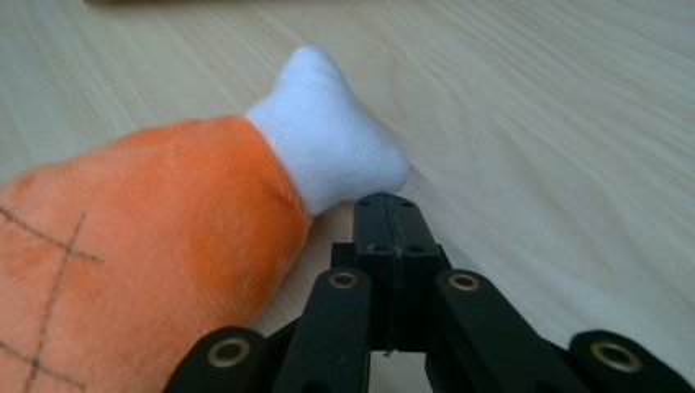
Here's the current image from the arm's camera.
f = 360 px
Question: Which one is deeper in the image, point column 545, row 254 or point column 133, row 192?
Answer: Point column 545, row 254.

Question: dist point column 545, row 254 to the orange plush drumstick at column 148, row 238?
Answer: 12.2 centimetres.

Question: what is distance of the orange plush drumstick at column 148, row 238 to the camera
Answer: 8.4 centimetres.

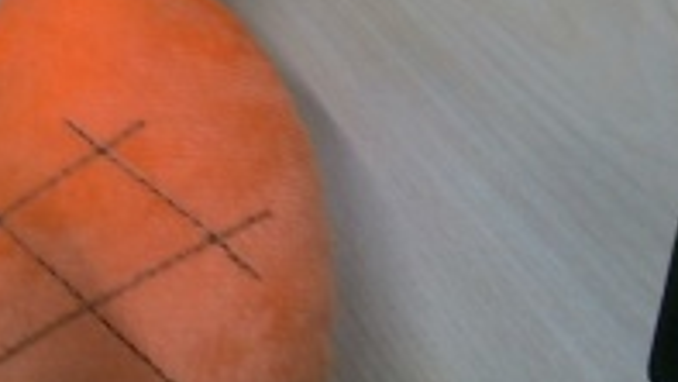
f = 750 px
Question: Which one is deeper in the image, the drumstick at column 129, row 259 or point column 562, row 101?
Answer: Point column 562, row 101.

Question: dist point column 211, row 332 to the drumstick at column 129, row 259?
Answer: 1.7 centimetres.

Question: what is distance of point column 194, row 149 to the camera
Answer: 12.1 centimetres.

